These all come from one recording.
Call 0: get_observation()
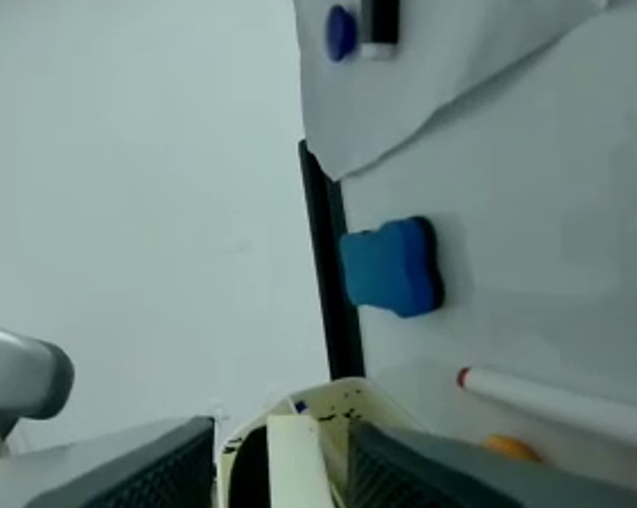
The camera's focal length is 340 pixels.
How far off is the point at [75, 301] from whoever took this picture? ~1214 mm.
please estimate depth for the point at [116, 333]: ~1270 mm.
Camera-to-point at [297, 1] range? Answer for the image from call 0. ~213 mm.
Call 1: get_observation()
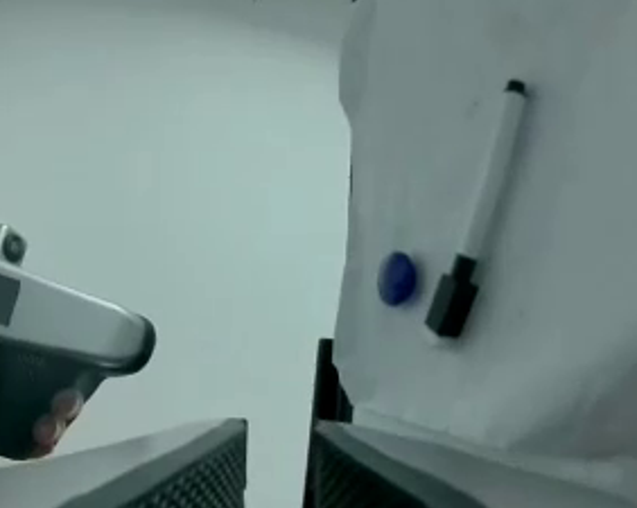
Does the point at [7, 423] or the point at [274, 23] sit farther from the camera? The point at [274, 23].
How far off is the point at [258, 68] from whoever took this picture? ~1696 mm.
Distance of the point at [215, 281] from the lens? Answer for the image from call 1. ~1404 mm.
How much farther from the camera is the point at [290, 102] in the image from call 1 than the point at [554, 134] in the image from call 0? 1662 mm.
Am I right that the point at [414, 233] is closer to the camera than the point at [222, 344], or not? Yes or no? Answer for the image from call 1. Yes.
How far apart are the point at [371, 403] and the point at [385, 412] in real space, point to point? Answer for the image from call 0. ~18 mm.
